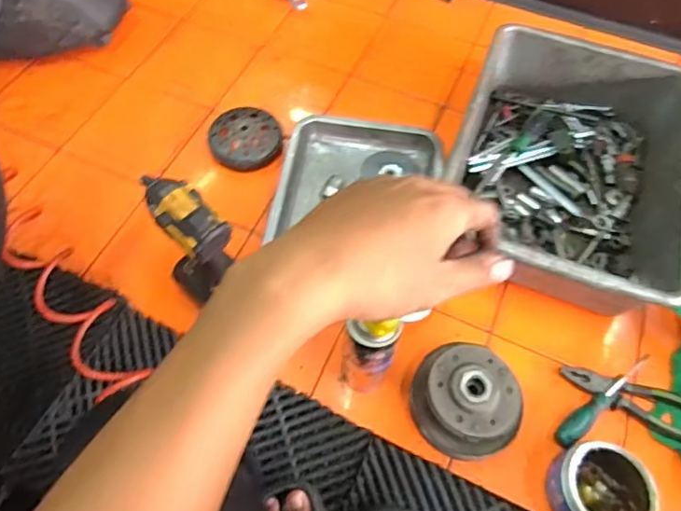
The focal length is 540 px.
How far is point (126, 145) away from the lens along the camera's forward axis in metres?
0.999

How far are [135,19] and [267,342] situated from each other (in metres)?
1.148

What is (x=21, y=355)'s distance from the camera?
0.815 meters

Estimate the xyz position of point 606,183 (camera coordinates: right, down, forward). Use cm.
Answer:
(45.6, -12.8, 93.4)

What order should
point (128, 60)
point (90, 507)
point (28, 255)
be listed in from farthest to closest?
point (128, 60) > point (28, 255) > point (90, 507)

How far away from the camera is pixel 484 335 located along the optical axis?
830mm

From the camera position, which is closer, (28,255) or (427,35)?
(28,255)

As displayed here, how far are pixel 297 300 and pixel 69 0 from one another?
3.417 ft

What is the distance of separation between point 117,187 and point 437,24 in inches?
29.78

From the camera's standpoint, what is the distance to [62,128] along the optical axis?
1.047 m

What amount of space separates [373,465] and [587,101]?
75.6 cm

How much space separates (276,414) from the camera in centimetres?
76.2

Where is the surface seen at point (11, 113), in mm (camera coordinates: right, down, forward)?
(-632, -274, 1002)

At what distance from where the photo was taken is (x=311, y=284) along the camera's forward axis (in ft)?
0.814

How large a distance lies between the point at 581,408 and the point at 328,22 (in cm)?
87.8

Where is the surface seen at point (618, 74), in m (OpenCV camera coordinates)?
(0.483, -0.317, 0.921)

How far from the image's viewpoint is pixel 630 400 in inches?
30.49

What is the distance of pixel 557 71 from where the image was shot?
3.180 feet

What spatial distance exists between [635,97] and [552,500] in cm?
69.7

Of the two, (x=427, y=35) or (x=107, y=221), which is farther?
(x=427, y=35)

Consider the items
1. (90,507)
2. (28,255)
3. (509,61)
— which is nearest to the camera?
(90,507)

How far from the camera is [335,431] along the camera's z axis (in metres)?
0.757
